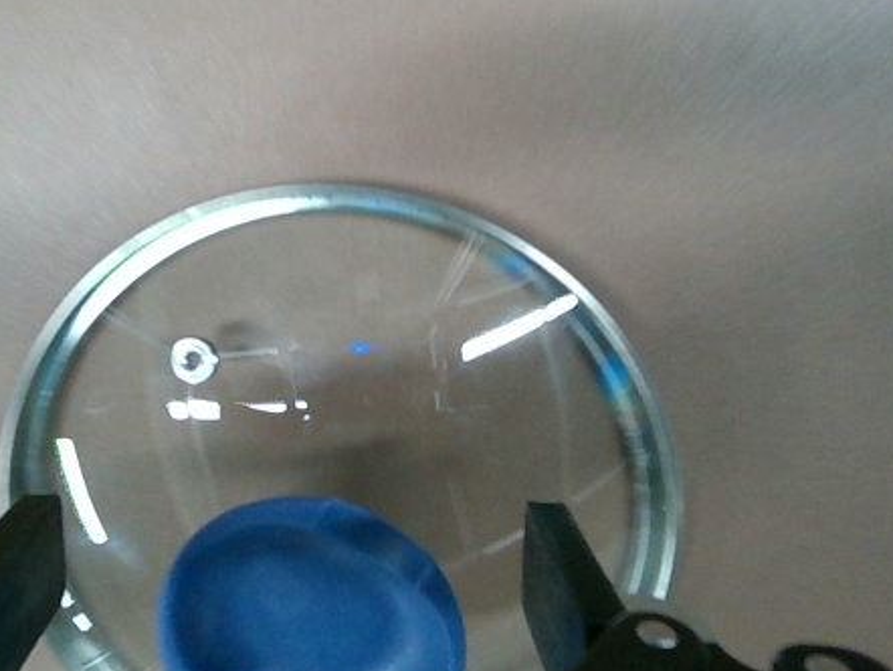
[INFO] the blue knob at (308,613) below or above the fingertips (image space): below
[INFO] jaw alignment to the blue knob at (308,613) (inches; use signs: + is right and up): (0.1, -0.3)
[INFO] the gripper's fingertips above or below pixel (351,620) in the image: above
